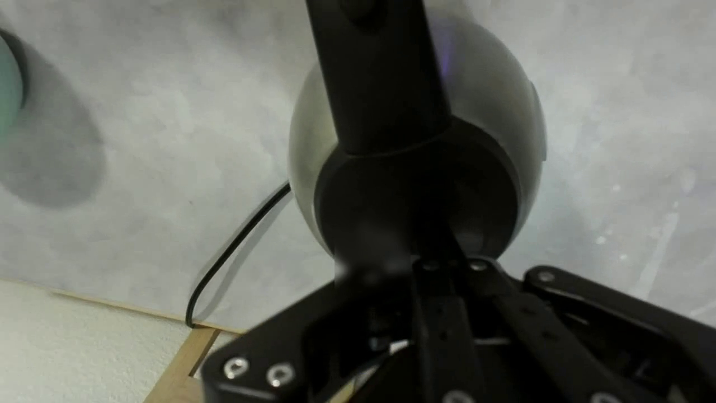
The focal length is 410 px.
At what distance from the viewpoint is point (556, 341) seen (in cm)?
8.7

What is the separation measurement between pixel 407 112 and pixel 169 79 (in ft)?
1.022

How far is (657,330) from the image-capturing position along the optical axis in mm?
97

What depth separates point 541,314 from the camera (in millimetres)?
96

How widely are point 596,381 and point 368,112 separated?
10.6cm

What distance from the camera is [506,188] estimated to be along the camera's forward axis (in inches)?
6.20

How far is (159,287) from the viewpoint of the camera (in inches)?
18.81

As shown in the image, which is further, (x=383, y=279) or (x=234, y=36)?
(x=234, y=36)

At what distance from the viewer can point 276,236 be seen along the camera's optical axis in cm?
43.1

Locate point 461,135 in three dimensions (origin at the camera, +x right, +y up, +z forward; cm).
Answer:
(3.7, 2.5, 15.0)

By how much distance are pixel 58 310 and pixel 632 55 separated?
0.775 metres

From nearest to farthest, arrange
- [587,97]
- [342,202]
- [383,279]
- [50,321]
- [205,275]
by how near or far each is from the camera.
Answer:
1. [383,279]
2. [342,202]
3. [587,97]
4. [205,275]
5. [50,321]

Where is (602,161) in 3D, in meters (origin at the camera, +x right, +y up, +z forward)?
(0.214, 0.037, 0.361)

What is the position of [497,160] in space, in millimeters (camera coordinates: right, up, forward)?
(51, 16, 153)

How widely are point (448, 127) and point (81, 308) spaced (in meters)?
0.687

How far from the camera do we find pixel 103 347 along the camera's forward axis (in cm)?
58.4

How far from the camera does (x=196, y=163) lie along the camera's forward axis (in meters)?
0.409

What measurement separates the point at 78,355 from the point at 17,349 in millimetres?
77

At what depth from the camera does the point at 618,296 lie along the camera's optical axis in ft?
0.365

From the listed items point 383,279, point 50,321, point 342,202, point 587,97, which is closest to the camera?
point 383,279

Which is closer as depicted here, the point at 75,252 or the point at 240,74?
the point at 240,74

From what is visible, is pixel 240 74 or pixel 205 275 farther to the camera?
pixel 205 275

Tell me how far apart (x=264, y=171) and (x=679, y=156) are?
37.1 cm
